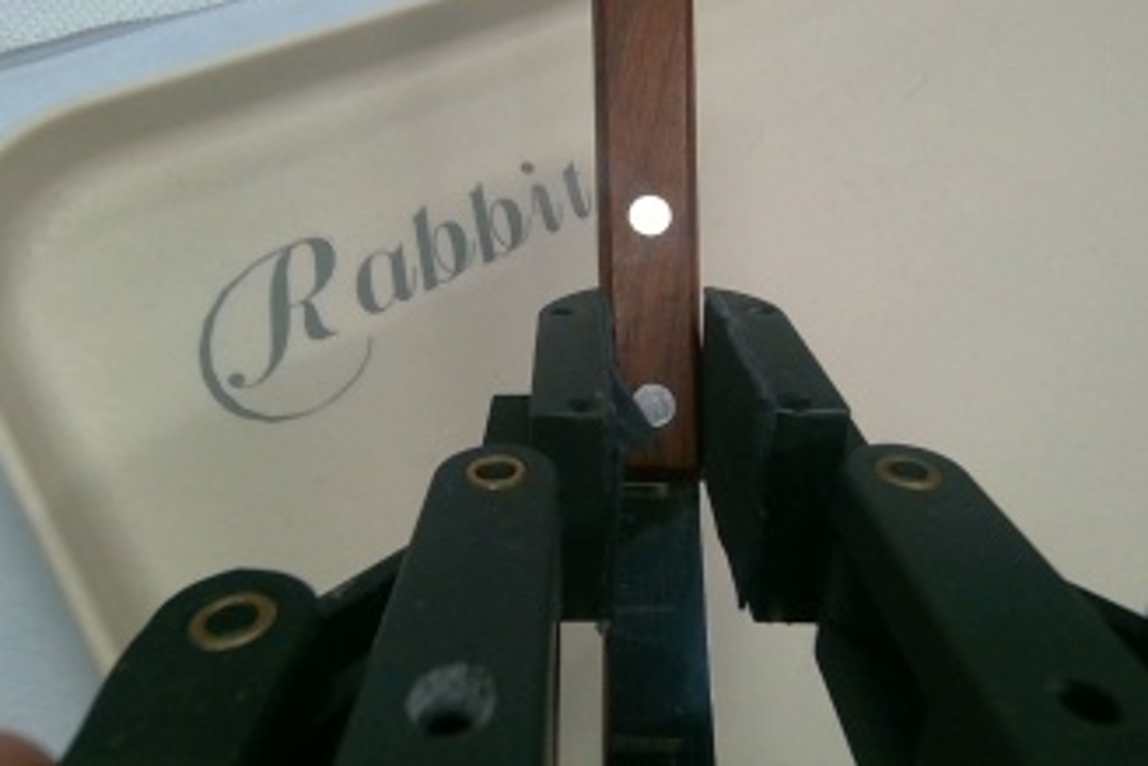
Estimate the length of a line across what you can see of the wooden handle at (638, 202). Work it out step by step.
Real size ≈ 1.2 cm
Edges: (601, 203), (696, 201)
Size in pixels = √((696 − 601)² + (203 − 201)²) = 95 px
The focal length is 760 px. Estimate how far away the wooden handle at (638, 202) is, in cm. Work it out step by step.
Distance from the camera = focal length × real size / size in pixels = 760 × 1.2 / 95 = 9.6 cm
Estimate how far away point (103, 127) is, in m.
0.14
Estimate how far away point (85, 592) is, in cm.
10.7
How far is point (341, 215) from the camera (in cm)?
14.8
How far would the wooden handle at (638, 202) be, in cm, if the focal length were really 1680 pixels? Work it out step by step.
Distance from the camera = focal length × real size / size in pixels = 1680 × 1.2 / 95 = 21.2 cm
